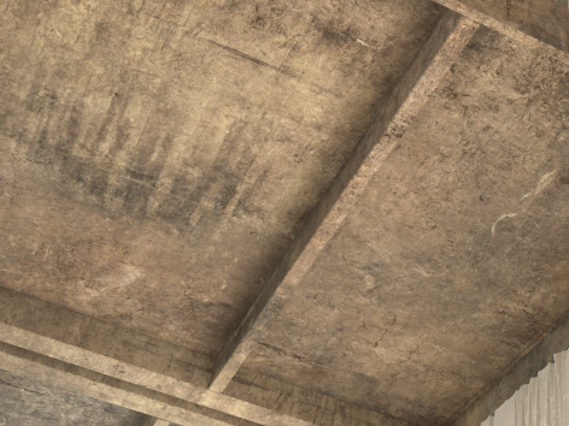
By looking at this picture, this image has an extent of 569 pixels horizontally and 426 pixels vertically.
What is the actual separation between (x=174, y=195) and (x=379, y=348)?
3.67m

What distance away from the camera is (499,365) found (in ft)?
46.6

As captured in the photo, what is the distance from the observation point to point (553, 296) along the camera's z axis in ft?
42.6

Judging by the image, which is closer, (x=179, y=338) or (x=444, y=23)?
(x=444, y=23)

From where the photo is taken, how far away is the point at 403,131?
34.9ft

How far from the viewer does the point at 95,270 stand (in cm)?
1394

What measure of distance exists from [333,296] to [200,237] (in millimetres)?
1875

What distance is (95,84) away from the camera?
11576 mm

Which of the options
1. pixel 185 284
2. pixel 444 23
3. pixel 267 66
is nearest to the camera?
pixel 444 23

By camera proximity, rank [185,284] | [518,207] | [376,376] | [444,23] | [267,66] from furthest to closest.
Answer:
[376,376], [185,284], [518,207], [267,66], [444,23]

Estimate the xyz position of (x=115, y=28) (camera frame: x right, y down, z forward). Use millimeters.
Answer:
(-1674, -1843, 10971)

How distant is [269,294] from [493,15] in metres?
5.02

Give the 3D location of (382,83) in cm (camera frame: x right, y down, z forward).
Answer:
(102, -133, 1093)

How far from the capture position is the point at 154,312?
14.4 meters

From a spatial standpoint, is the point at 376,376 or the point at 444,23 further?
the point at 376,376

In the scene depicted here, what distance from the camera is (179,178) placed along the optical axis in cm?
1244

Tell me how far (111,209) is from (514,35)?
564cm

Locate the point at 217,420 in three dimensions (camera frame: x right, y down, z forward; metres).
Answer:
(-0.95, 2.98, 15.23)

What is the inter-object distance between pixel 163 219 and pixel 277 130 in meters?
2.18

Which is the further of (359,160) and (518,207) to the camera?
(518,207)

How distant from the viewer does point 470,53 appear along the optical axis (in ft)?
34.4

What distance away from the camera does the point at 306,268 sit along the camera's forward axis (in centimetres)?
1244

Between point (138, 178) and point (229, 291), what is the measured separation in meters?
2.17
